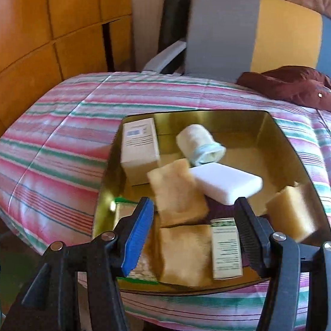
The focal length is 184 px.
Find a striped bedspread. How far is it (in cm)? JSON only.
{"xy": [57, 134], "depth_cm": 34.4}
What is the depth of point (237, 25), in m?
0.80
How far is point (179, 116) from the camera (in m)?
0.33
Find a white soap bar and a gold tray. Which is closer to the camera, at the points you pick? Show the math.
White soap bar: at (226, 183), depth ≈ 20.1 cm
Gold tray: at (279, 134), depth ≈ 28.9 cm
Depths: 20.1 < 28.9
Closer: white soap bar
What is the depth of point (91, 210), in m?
0.23
